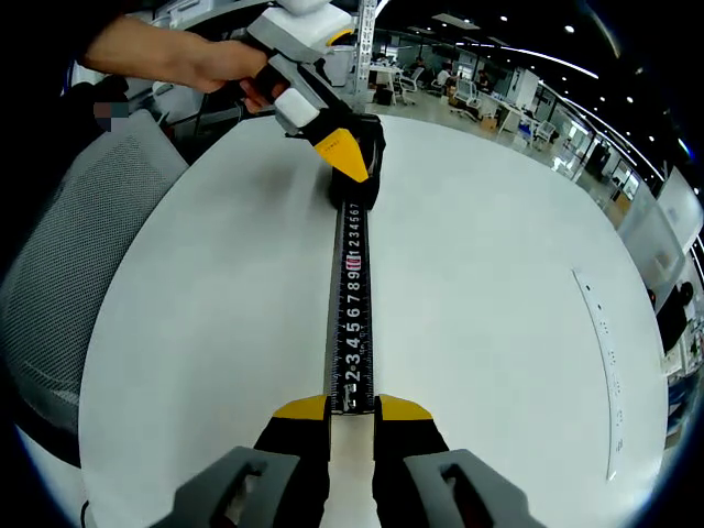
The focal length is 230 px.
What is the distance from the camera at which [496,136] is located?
2.674 metres

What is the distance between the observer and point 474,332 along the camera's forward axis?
0.147 metres

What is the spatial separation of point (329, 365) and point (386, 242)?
106 mm

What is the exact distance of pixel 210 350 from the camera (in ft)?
0.425

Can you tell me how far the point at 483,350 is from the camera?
14.1 centimetres

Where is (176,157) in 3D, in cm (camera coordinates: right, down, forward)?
(-30.6, -21.3, 27.2)

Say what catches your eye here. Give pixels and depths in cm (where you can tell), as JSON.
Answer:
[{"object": "grey mesh chair", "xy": [66, 286]}, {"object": "case", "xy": [371, 161], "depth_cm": 19.6}, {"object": "blade", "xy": [350, 319], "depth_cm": 13.9}]

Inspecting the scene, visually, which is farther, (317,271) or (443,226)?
(443,226)

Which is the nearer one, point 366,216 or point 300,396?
point 300,396

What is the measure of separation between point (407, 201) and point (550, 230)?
209 millimetres

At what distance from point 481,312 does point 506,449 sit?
4.18 inches

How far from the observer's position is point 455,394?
125 millimetres

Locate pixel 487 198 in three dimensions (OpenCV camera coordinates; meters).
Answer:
(0.163, -0.100, 0.237)

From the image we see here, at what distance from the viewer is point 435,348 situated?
141 millimetres

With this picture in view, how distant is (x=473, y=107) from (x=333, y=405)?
497.8 cm

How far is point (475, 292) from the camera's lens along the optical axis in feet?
0.543

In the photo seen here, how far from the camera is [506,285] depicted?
0.560 ft

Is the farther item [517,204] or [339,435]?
[517,204]
